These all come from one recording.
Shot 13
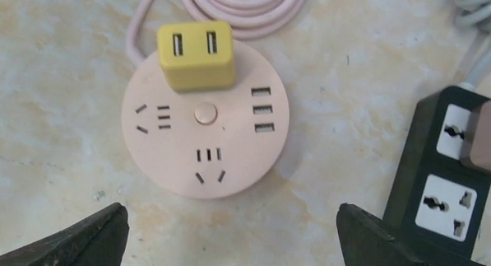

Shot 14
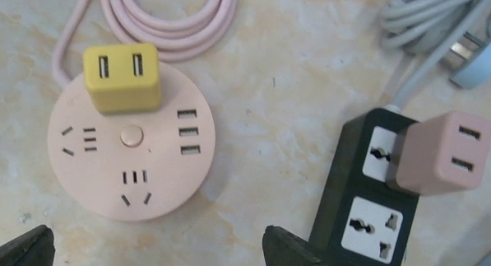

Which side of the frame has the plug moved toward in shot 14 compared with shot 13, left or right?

left

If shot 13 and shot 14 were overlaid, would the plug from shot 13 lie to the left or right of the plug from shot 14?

right

